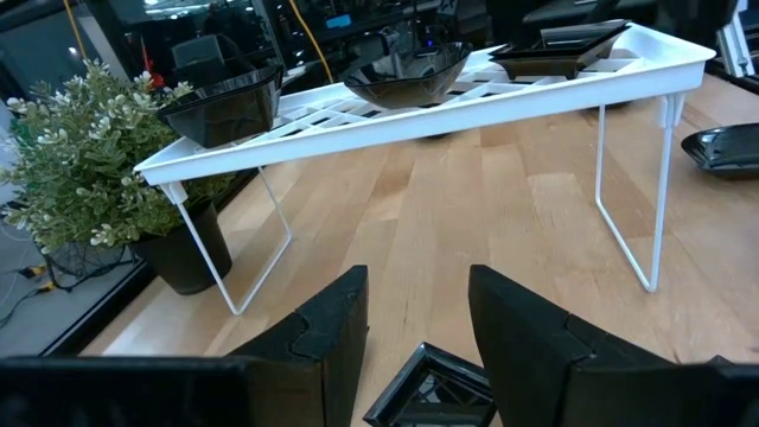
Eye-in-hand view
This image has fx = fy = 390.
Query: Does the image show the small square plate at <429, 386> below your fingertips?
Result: Yes.
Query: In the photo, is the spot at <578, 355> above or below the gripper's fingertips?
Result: In the photo, the spot at <578, 355> is below the gripper's fingertips.
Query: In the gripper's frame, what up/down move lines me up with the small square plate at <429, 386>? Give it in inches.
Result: Move the gripper 4.8 inches down.
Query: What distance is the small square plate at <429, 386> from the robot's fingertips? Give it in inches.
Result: My estimate: 5.9 inches.
